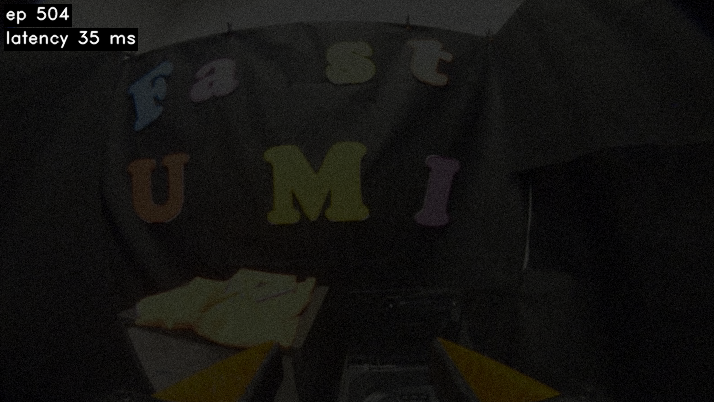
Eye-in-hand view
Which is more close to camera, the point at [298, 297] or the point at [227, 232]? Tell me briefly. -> The nearer one is the point at [298, 297].
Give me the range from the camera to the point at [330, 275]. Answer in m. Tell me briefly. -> 1.005 metres or so.
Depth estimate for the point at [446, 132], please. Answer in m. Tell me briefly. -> Estimated at 1.011 metres.
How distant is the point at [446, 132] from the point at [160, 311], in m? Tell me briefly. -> That's roughly 1.066 metres.
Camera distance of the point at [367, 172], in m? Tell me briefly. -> Around 1.002 metres.
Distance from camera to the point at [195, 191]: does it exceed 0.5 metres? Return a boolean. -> true
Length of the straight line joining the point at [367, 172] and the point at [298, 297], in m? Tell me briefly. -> Somewhere around 0.580 metres.
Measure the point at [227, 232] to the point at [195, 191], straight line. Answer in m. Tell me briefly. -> Around 0.230 metres.
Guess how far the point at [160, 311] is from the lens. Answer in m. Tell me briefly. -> Roughly 0.421 metres from the viewpoint.
